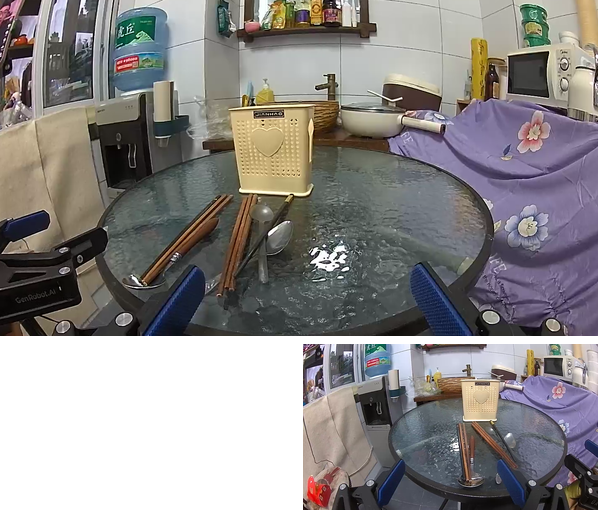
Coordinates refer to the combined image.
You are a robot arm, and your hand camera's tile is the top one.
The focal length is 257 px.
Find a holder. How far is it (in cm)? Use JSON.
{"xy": [274, 157], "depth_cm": 43.1}
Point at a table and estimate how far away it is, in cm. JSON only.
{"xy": [392, 203], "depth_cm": 42.0}
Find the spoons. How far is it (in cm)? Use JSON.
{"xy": [278, 238], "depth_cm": 29.1}
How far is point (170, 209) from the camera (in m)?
0.405
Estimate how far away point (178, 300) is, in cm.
8.4
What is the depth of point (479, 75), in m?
1.021
